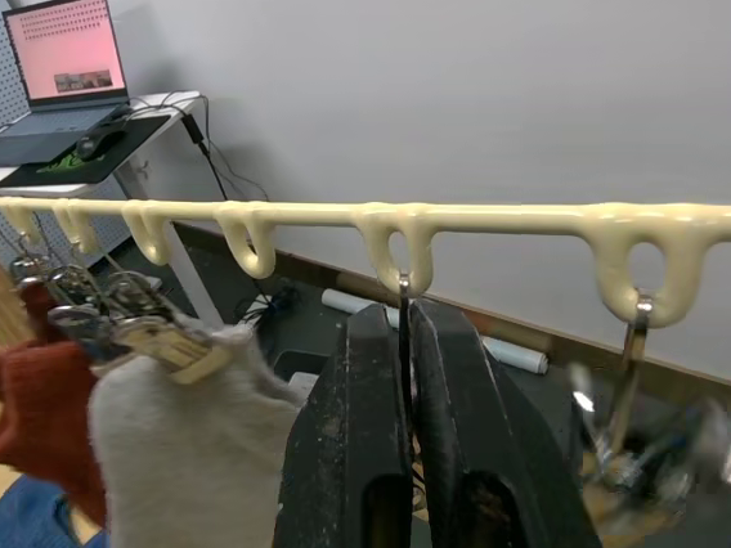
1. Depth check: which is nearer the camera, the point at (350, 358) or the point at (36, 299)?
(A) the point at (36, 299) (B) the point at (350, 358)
B
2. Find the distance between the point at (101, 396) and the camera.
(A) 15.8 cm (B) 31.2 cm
A
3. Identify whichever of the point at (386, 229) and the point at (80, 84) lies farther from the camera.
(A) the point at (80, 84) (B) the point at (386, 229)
A
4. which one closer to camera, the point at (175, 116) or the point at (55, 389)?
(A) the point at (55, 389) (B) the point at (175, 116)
A
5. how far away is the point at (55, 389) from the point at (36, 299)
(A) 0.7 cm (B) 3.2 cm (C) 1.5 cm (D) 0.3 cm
B
